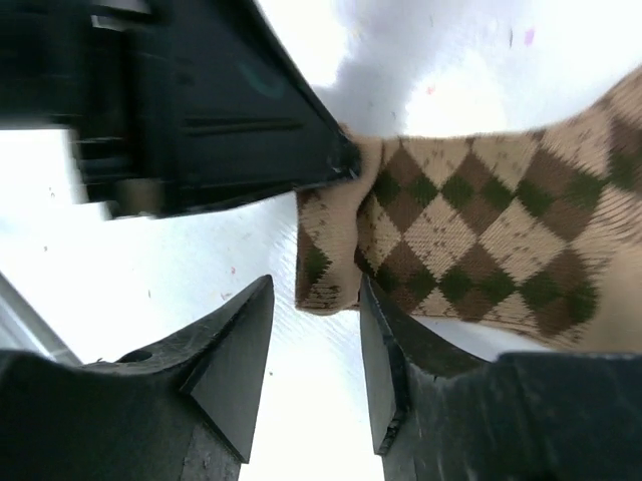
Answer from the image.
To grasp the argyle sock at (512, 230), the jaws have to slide right.
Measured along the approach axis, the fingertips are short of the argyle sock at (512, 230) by 0.6 inches.
